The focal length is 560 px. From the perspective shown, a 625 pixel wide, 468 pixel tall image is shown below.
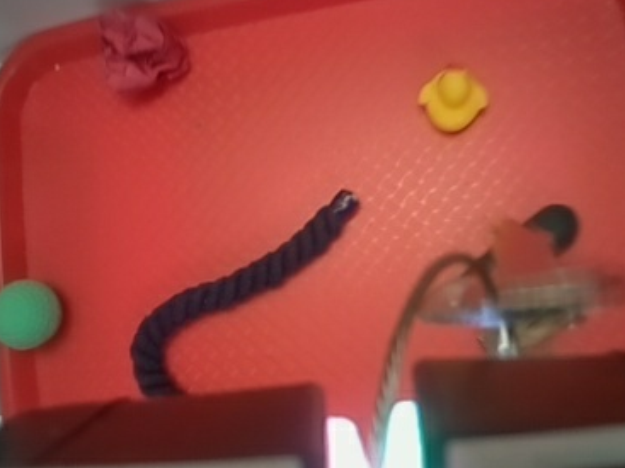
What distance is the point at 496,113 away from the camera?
302 mm

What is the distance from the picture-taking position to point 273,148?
1.082ft

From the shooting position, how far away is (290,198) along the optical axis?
325mm

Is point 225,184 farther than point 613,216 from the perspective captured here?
Yes

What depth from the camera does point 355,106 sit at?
32.1 centimetres

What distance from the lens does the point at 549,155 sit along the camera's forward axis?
29.4 centimetres

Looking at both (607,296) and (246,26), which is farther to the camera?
(246,26)

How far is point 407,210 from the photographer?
309 mm

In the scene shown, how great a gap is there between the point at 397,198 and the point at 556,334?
4.41 inches

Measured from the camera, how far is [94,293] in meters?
0.348

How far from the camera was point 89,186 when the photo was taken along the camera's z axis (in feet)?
1.166

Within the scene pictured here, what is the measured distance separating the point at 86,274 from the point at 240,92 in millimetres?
144

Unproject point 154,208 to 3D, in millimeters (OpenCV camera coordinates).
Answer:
(-94, -15, 344)

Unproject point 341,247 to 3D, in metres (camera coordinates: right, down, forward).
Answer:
(0.016, 0.008, 0.316)

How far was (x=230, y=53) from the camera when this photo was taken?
34.0 centimetres

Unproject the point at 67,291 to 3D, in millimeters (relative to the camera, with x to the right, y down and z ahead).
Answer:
(-149, 35, 353)

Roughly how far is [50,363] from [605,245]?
0.330 metres

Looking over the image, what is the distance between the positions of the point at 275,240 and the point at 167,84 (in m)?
0.118

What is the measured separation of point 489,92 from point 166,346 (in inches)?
9.23

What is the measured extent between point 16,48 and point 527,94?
314 millimetres

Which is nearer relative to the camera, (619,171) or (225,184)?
(619,171)
